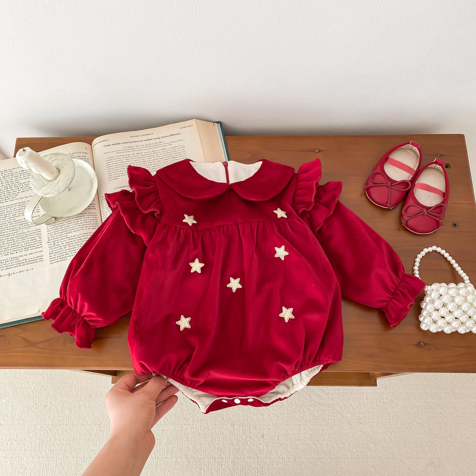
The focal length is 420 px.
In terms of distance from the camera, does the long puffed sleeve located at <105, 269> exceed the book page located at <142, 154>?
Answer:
No.
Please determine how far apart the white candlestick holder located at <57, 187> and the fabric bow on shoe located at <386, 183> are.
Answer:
518 mm.
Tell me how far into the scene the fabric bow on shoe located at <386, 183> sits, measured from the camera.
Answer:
687 mm.
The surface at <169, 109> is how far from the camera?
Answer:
706 mm.
